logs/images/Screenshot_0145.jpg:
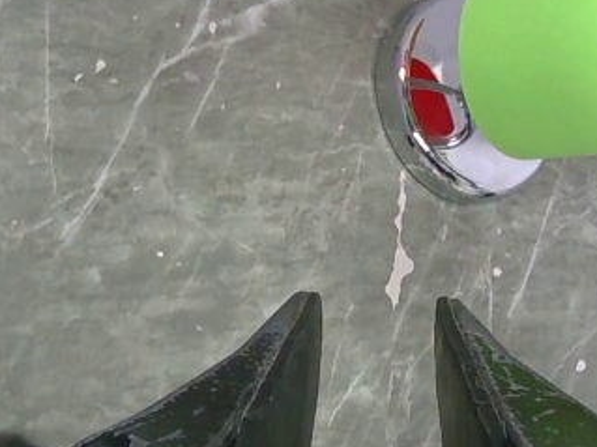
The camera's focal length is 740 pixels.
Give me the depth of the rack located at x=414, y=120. Somewhere near 450 mm.
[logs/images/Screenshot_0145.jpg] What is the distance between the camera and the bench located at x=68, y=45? It's about 380 mm away.
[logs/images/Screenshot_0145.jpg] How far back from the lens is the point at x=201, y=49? Maybe 411 mm.
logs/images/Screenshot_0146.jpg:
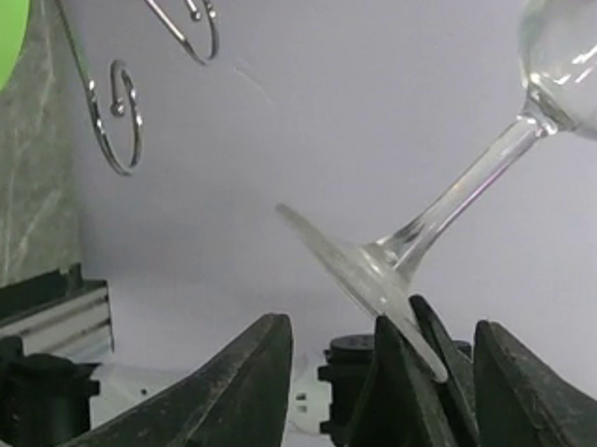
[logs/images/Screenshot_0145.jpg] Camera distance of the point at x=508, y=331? That's 494 mm.
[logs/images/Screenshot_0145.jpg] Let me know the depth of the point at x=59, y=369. Approximately 366 mm.
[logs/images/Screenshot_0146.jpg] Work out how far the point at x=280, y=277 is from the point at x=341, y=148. Roughly 174 mm in a straight line.
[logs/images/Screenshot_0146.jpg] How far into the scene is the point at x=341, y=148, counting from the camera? I'd estimate 859 mm.
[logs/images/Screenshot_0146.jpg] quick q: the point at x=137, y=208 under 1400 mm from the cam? Yes
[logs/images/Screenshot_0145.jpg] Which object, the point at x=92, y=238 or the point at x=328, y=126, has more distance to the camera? The point at x=328, y=126.
